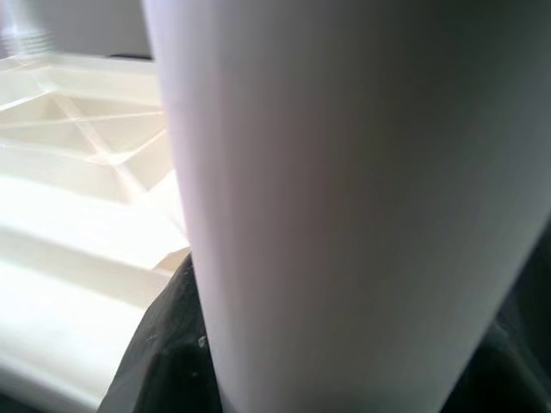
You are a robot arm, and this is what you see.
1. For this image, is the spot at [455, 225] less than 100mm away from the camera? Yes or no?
yes
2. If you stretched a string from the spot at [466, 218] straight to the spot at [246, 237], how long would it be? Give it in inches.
1.3
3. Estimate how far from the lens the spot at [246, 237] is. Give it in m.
0.054
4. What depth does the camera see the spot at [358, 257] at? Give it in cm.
5.0
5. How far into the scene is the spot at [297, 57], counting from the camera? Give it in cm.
4.2
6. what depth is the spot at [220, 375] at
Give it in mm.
63
